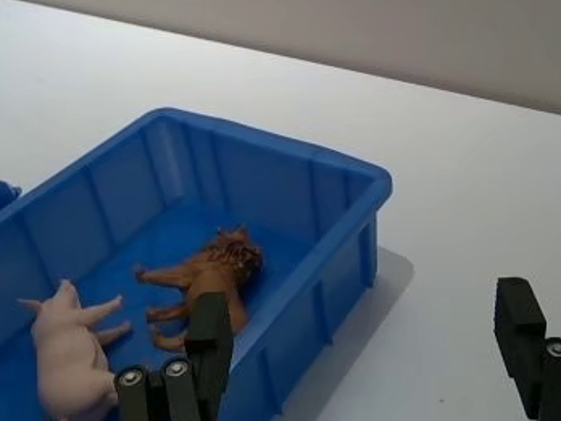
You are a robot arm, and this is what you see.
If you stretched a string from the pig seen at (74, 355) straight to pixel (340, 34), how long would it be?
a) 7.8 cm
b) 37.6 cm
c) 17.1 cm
b
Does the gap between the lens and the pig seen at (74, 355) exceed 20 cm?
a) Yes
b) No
a
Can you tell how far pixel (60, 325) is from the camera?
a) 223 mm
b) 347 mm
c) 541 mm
b
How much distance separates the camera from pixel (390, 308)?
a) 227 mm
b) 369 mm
b
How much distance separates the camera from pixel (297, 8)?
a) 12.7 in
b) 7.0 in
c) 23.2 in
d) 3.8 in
c
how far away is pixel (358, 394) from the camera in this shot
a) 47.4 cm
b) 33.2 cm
b
